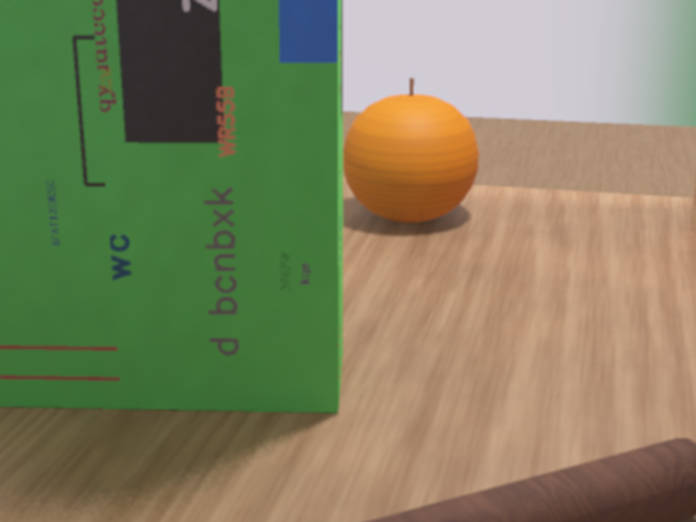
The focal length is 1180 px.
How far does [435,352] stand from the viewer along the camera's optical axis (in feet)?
1.671

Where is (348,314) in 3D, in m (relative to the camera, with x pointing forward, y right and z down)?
(0.550, 0.000, 0.025)

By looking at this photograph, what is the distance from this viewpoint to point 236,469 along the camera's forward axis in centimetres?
41.5

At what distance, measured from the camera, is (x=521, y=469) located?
0.417 m

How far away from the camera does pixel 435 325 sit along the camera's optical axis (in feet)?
1.762

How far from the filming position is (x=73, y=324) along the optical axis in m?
0.445

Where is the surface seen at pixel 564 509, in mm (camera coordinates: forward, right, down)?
(353, 64, 74)

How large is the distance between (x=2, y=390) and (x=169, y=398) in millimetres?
66

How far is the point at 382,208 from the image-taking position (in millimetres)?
657

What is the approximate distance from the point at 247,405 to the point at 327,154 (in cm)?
10.5

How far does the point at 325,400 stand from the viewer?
17.84 inches

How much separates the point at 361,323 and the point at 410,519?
20.6cm

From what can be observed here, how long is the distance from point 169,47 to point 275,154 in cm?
5.3

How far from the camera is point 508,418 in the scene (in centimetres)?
45.3

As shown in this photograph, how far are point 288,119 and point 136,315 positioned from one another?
0.315 feet

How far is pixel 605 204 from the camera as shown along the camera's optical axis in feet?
2.331

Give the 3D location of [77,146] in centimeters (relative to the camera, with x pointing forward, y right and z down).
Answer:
(42.1, -9.7, -4.1)
